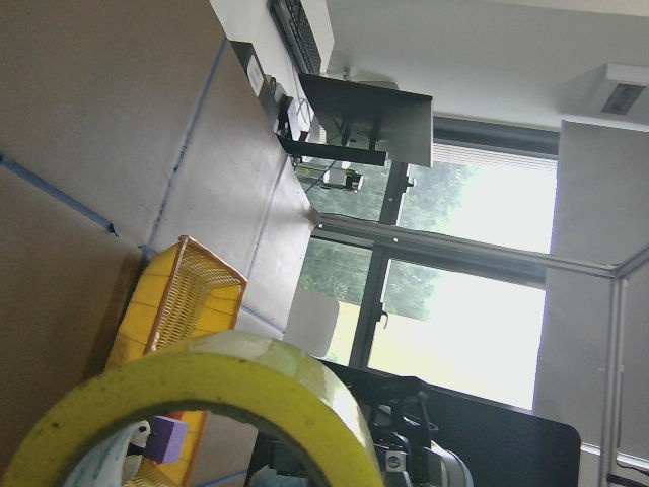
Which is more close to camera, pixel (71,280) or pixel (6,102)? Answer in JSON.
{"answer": "pixel (6,102)"}
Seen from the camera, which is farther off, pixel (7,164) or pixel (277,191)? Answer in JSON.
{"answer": "pixel (277,191)"}
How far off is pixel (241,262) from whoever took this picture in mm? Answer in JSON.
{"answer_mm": 1071}
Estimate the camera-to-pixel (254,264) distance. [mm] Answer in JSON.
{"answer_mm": 1149}
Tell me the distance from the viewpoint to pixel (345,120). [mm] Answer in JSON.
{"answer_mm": 1296}
